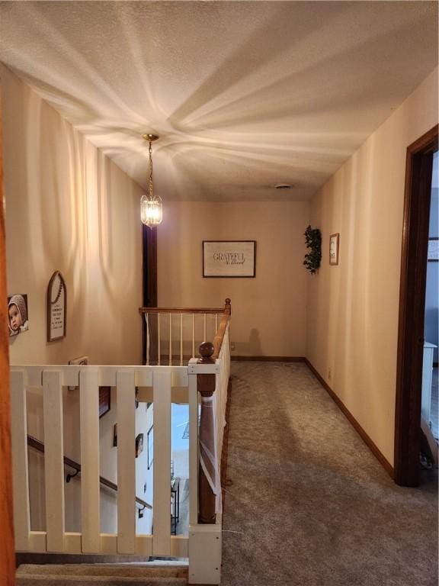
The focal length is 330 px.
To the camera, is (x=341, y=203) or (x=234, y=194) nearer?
(x=341, y=203)

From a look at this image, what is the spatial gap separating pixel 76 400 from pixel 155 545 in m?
1.43

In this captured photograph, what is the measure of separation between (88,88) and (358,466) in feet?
10.2

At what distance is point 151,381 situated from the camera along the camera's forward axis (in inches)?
58.7

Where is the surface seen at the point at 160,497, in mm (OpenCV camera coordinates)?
(-272, 944, 1533)

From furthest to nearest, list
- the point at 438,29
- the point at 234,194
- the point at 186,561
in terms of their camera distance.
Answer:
the point at 234,194 > the point at 186,561 > the point at 438,29

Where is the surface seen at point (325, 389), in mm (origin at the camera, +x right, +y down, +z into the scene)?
(1266, 1148, 3959)

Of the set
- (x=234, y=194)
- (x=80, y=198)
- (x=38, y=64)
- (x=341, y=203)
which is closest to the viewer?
(x=38, y=64)

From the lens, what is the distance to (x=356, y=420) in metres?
2.94

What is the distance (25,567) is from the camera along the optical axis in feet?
5.35

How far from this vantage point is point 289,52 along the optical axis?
168cm

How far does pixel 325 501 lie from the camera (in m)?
2.04

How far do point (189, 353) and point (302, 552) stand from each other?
367 cm

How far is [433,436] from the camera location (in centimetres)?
263

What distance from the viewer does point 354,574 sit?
155cm

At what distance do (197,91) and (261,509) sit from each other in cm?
257

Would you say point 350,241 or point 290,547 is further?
point 350,241

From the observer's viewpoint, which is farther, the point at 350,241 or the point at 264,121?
the point at 350,241

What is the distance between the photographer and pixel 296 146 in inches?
117

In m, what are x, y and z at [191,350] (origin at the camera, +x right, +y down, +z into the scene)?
(-0.44, 0.91, 5.29)

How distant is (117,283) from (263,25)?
110 inches

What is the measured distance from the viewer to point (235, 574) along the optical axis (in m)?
1.56

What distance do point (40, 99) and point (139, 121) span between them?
65 cm
